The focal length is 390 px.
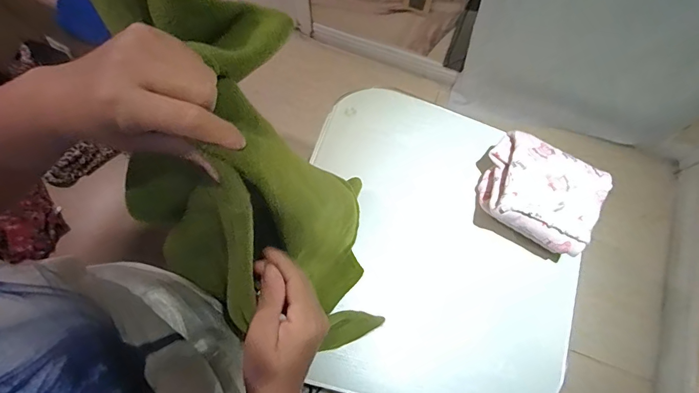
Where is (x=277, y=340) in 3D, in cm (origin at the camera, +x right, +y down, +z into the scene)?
(-5.5, 11.0, 30.2)

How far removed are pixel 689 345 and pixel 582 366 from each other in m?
0.301

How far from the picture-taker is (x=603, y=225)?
1.348 m

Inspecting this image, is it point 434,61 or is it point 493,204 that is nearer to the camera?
point 493,204

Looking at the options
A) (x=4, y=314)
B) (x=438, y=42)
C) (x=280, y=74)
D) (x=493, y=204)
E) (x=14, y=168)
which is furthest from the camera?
(x=280, y=74)

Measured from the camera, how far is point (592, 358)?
1285 mm

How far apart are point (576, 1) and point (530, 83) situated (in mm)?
279

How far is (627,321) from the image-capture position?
127.8 cm

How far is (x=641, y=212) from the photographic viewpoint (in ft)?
4.492

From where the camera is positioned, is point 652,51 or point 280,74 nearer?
point 652,51

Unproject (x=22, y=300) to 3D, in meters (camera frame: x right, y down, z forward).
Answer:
(-0.172, 0.055, 0.207)

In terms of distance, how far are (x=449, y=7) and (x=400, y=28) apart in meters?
0.202

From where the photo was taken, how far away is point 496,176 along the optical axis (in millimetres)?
708

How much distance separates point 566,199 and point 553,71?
0.731 metres

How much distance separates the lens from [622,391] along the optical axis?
124.9 cm

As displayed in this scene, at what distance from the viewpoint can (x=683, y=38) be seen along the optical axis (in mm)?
1009

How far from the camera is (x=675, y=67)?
3.557 feet

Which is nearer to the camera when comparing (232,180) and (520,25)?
(232,180)

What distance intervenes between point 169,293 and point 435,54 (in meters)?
1.269

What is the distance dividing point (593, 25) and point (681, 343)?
0.991 m

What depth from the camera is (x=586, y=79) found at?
1199 millimetres

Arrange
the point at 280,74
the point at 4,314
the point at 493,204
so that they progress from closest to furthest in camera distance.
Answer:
the point at 4,314 → the point at 493,204 → the point at 280,74

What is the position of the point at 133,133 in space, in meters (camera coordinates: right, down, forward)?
(-0.126, -0.037, 0.230)
